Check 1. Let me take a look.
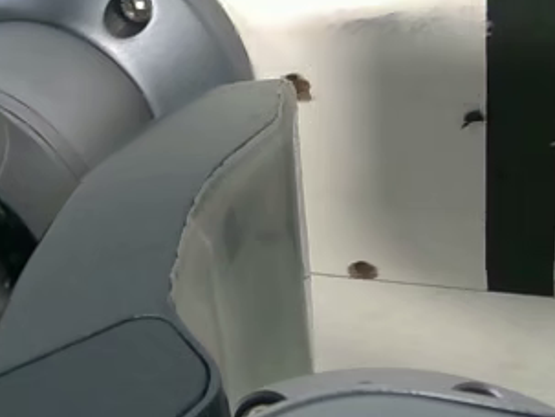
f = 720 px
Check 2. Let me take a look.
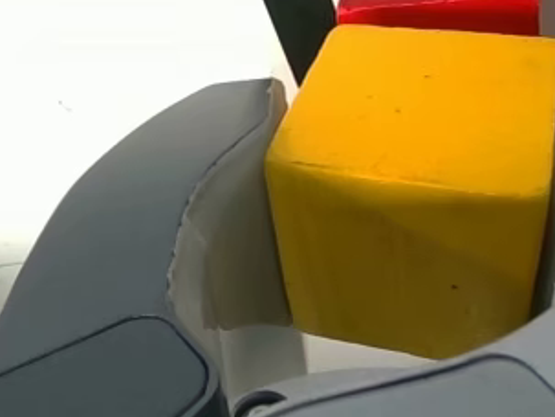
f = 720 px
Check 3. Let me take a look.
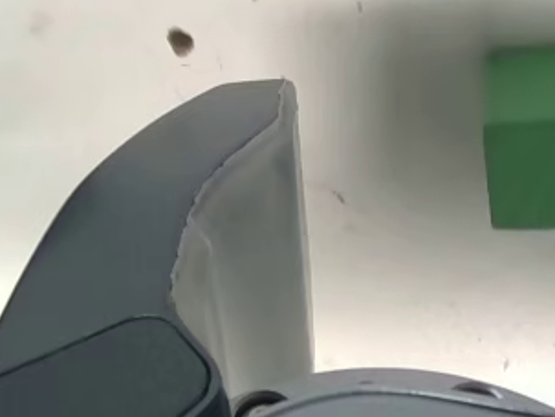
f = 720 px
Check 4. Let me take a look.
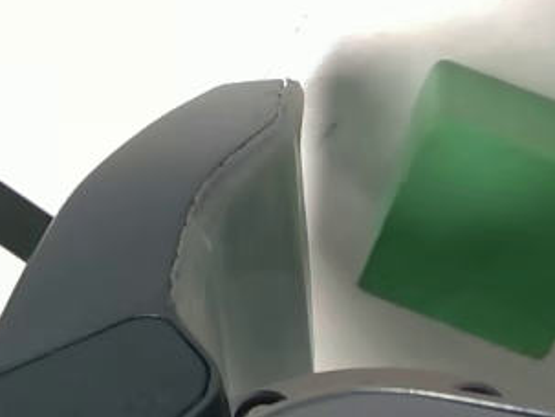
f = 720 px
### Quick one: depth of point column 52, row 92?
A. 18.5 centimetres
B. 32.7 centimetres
A.

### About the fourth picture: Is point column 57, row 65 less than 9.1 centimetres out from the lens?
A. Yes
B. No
B.

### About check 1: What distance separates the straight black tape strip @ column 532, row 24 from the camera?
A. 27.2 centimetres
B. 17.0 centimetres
B.

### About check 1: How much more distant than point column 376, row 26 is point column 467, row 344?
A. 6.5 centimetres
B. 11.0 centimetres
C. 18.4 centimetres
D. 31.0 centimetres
A.

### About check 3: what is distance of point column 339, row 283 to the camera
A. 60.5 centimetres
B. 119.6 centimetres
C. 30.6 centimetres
C.

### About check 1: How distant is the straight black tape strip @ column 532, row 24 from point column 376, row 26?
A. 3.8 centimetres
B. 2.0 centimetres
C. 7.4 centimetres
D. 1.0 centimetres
A.

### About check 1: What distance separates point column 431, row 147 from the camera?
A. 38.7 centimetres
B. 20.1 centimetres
B.

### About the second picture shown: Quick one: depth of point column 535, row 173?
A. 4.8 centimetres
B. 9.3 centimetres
B.

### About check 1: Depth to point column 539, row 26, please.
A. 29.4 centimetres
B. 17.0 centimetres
B.

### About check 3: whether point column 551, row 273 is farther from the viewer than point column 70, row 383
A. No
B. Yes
B.

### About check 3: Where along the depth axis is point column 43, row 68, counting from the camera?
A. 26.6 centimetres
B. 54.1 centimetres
A.

